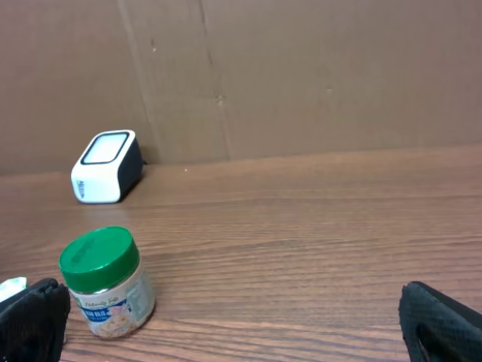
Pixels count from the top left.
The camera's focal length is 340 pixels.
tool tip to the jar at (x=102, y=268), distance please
0.221m
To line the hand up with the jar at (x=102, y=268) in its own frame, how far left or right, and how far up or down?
0.116m left; 0.116m down
